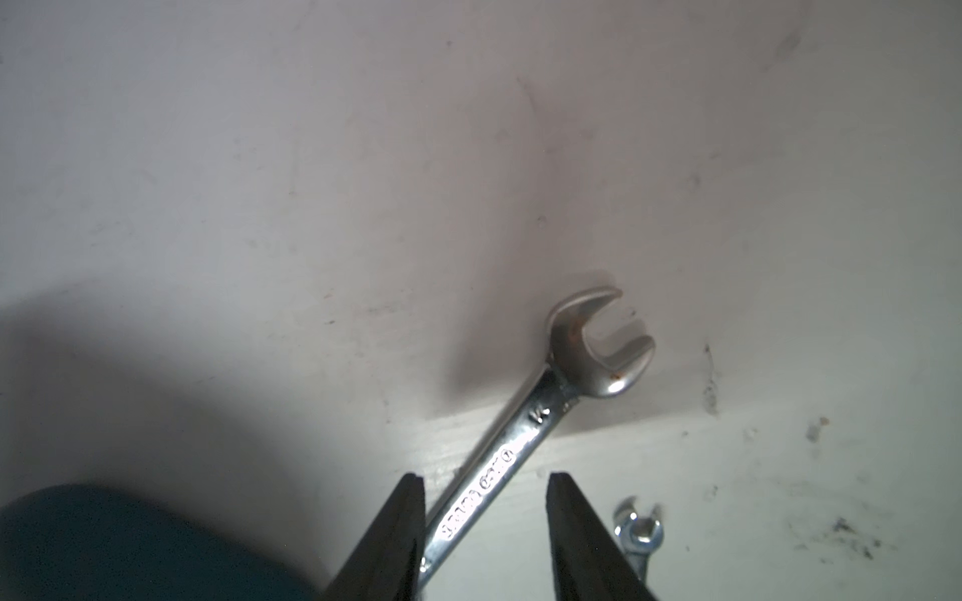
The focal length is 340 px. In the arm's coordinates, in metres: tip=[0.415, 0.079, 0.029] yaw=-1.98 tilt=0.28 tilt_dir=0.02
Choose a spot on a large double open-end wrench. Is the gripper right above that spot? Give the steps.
Large double open-end wrench: pixel (576, 372)
Spot straight below the gripper: (491, 445)
Offset right in the picture ≈ 0.026 m
Offset up in the picture ≈ 0.026 m
Picture right, in the arm's axes = (cos(yaw), sin(yaw)) = (cos(-1.98), sin(-1.98)) = (-0.398, -0.917)
Picture up, in the arm's axes = (-sin(yaw), cos(yaw)) = (0.917, -0.398)
Move = offset right × picture right + offset up × picture up = 0.026 × (-0.398, -0.917) + 0.026 × (0.917, -0.398) = (0.013, -0.034) m
Target = tip + move = (0.415, 0.079) + (0.013, -0.034) = (0.428, 0.045) m
Length of the move = √(0.013² + (-0.034)²) = 0.036 m
Lined up (within 0.02 m)? 0.036 ≥ 0.02, so no
